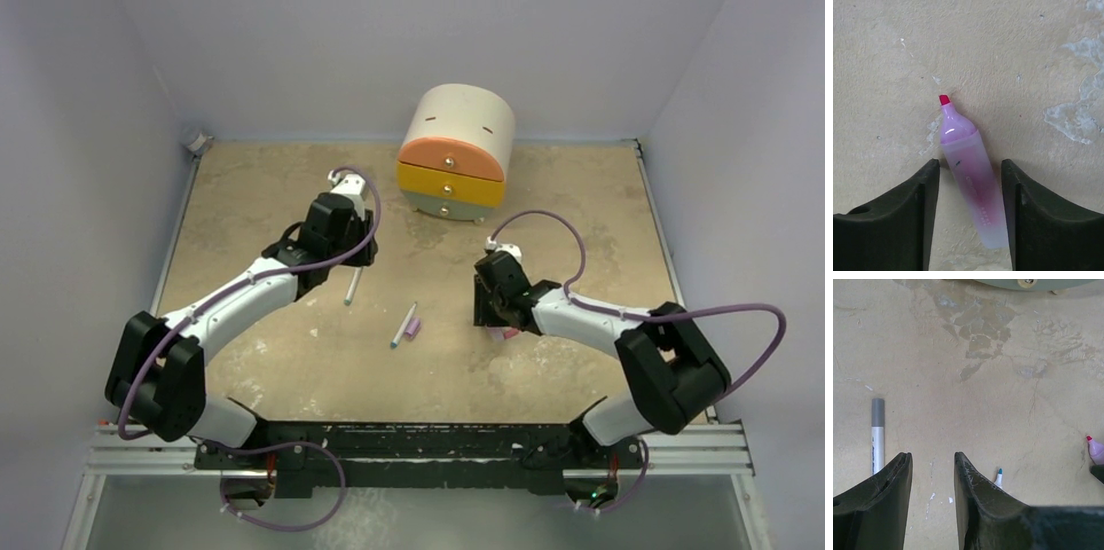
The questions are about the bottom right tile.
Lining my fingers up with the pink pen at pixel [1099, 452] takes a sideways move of 21 centimetres right.
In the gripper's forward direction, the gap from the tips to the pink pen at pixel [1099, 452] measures 9 centimetres.
